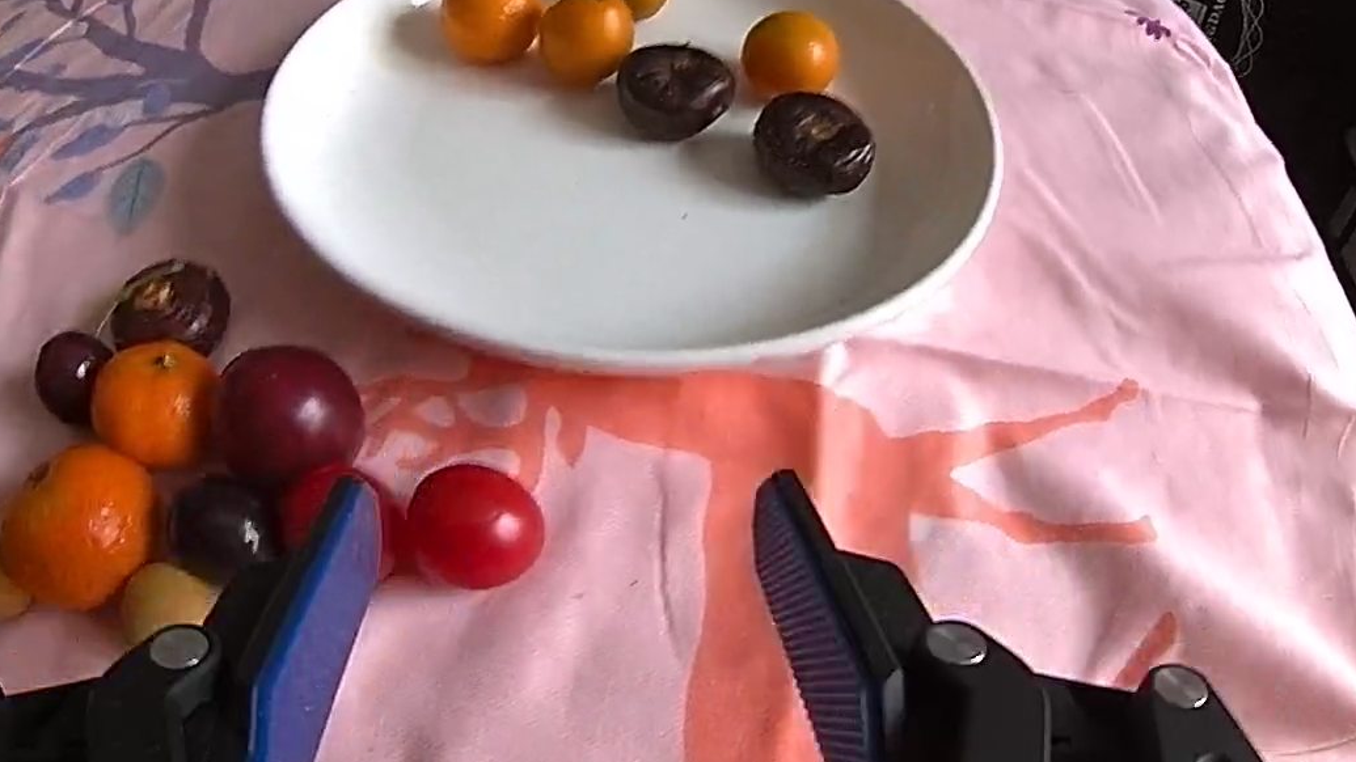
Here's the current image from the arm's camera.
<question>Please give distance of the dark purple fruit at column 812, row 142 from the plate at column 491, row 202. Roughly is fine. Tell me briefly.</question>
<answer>Somewhere around 0.11 m.</answer>
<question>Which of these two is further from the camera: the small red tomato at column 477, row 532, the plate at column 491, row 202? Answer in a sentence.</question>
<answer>The plate is deeper.</answer>
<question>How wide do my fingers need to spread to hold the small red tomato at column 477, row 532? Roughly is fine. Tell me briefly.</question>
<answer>Best guess: 0.03 m.</answer>
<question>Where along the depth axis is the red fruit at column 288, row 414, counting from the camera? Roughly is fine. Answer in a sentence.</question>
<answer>The camera is 0.18 m from the red fruit at column 288, row 414.</answer>
